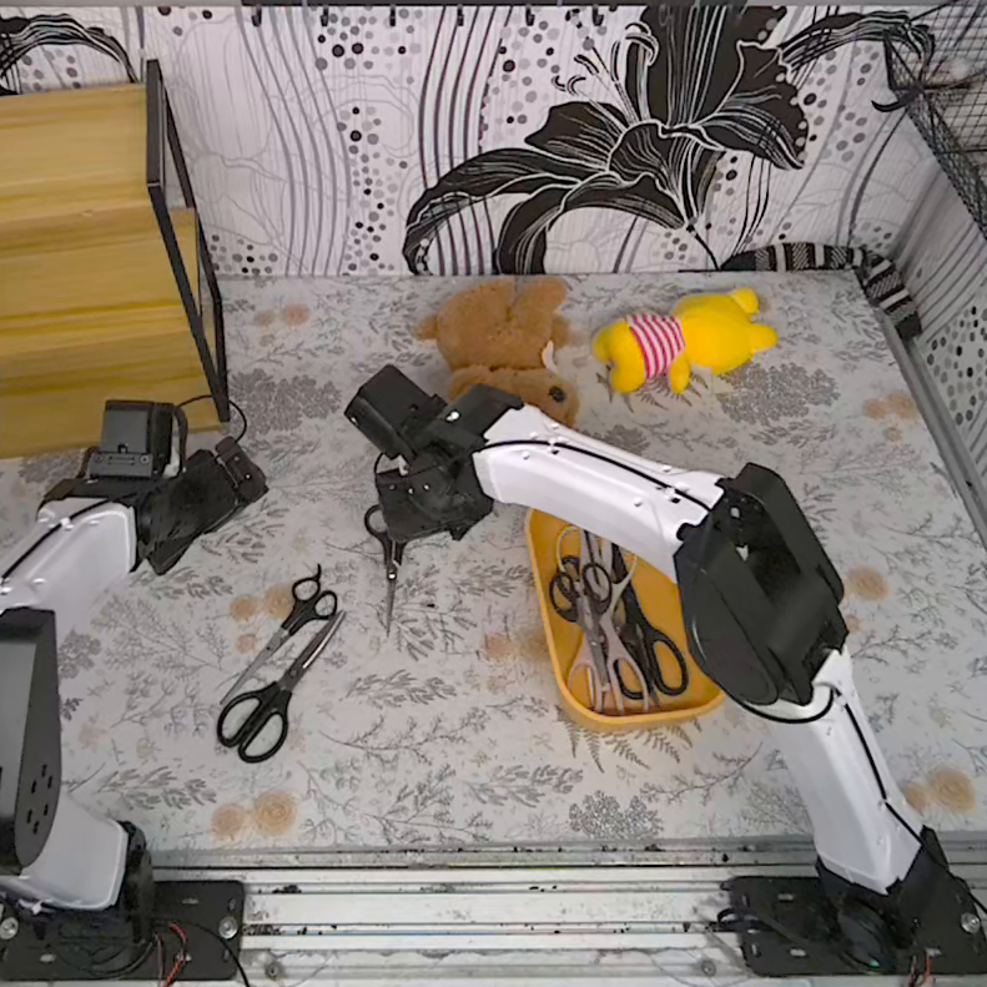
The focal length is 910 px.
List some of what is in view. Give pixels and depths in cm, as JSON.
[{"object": "yellow plush toy", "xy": [673, 354], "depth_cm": 108.4}, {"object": "wooden shelf black frame", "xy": [70, 303], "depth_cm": 103.1}]
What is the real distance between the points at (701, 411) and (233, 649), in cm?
60.3
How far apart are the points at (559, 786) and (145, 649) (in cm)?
42.2
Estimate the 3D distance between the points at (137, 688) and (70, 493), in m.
0.311
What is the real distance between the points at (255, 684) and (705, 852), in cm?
43.9
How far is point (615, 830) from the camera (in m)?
0.803
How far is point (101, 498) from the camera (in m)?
0.663
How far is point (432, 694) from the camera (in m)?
0.883
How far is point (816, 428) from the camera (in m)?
1.082
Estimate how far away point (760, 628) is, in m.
0.547
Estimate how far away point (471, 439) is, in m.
0.675
